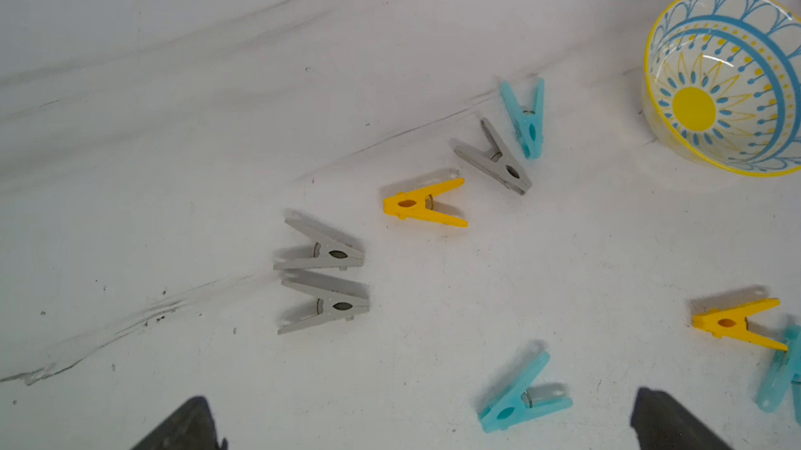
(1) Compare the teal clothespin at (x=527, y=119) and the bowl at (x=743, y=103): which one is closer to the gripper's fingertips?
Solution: The teal clothespin.
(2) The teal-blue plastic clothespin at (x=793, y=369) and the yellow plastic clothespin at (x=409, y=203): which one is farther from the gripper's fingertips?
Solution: The teal-blue plastic clothespin.
